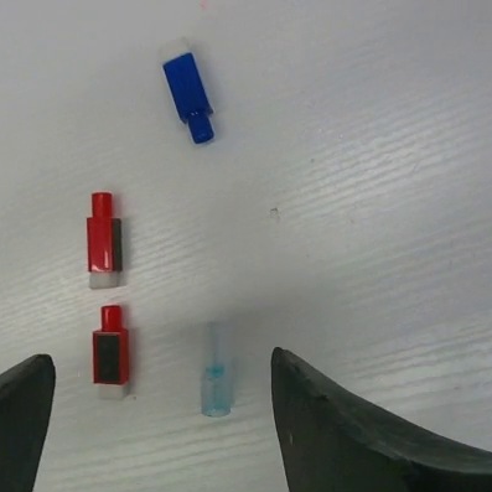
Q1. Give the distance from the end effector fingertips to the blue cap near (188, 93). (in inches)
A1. 4.3 inches

